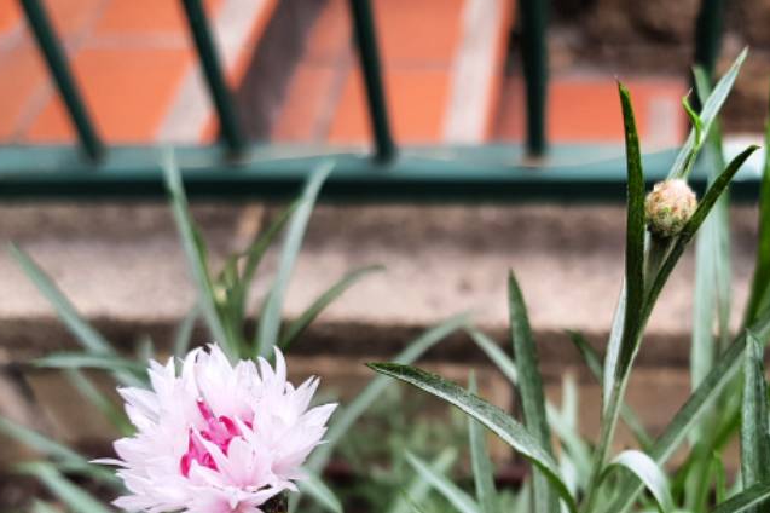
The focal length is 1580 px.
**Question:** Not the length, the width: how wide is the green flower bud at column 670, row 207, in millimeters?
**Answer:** around 9 millimeters

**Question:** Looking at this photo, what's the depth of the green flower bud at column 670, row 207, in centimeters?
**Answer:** around 29.1 centimeters

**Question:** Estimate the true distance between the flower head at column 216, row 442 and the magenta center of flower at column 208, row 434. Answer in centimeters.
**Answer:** around 0.2 centimeters

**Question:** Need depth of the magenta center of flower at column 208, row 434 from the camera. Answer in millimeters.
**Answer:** around 305 millimeters

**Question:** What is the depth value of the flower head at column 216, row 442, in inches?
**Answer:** around 12.0 inches

